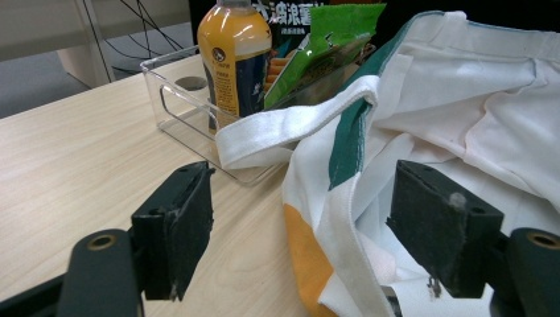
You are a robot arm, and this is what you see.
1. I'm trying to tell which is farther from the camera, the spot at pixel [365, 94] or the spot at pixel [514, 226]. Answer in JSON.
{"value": "spot at pixel [514, 226]"}
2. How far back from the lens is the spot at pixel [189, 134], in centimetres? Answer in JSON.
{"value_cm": 33.5}
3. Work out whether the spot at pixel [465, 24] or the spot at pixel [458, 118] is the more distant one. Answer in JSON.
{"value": "spot at pixel [458, 118]"}
